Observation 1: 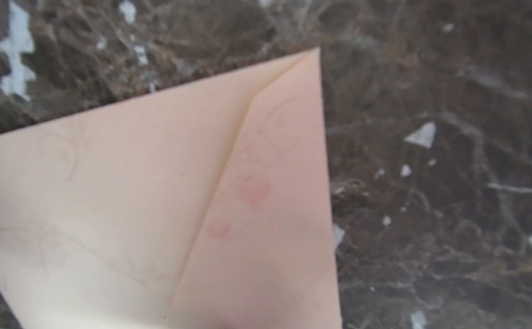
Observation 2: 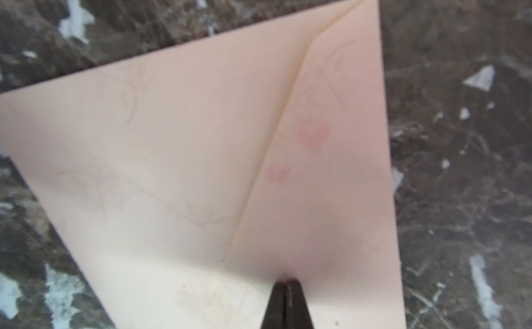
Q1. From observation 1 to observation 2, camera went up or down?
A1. down

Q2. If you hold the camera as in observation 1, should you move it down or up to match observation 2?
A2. down

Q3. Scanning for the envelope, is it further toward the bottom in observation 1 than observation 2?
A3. yes

